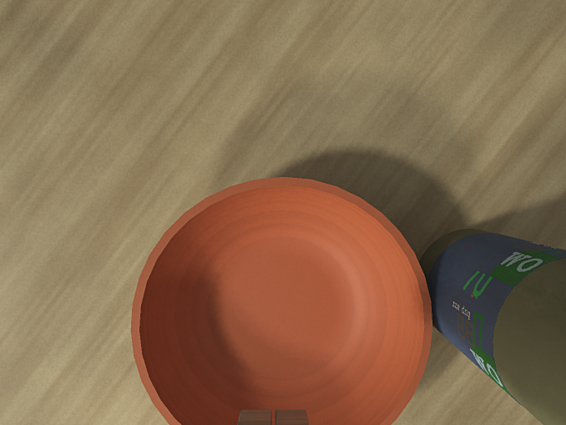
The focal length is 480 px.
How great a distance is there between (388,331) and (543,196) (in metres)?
0.087

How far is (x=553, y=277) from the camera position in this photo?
0.119m

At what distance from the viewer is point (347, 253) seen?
0.188 meters

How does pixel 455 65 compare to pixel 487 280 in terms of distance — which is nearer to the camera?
pixel 487 280

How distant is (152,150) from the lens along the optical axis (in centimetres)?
19.1

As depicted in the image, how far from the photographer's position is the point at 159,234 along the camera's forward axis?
19.4cm

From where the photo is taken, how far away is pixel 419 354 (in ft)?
0.563

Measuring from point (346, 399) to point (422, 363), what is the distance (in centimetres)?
3.5

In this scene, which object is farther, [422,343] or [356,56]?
[356,56]

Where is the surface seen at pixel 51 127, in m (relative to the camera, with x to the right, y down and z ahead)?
(-0.092, -0.034, 0.189)

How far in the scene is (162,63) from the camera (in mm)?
189

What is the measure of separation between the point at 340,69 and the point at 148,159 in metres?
0.085

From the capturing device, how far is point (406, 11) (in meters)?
0.191

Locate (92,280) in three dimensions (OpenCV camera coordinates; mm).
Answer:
(-78, 28, 194)

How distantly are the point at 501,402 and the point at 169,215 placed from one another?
6.38 inches

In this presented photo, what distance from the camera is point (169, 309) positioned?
0.180m

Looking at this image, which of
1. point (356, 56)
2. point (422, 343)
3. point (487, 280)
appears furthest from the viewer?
point (356, 56)
